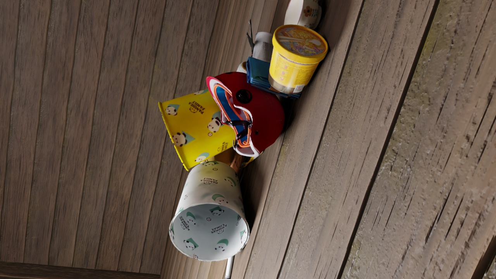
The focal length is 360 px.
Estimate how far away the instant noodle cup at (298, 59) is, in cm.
78.5
